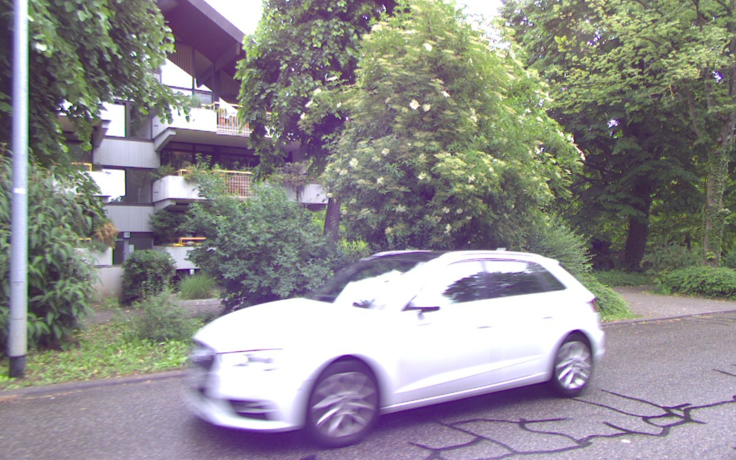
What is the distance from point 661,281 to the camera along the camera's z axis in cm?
1743

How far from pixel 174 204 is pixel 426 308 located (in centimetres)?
2179

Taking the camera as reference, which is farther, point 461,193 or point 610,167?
point 610,167

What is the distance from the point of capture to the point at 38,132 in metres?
9.90

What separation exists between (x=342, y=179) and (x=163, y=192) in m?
14.1

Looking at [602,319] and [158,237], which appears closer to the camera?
[602,319]

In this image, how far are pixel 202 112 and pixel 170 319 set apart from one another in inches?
612

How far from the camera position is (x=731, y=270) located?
1627 centimetres

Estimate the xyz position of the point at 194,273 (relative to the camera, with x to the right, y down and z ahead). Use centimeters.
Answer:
(-628, 151, 1879)

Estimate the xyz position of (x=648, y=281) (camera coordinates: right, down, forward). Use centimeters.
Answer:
(959, 169, 1831)

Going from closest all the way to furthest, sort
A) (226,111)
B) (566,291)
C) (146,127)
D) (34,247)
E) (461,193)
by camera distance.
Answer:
(566,291) → (34,247) → (461,193) → (226,111) → (146,127)

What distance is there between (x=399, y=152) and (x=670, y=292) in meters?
11.9

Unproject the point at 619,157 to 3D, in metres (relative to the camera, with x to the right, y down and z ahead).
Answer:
(9.62, -2.69, 20.51)

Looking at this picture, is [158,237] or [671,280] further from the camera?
[158,237]

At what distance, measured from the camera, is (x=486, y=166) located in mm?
8076

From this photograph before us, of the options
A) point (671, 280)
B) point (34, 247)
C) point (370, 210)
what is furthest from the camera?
point (671, 280)

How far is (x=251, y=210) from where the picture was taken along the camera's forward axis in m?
9.29

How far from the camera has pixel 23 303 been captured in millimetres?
6745

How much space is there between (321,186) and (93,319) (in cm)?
445

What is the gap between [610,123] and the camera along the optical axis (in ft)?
82.9

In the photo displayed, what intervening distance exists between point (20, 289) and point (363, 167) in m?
5.09

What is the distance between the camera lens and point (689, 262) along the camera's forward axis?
17167 millimetres

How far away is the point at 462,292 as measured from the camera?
183 inches
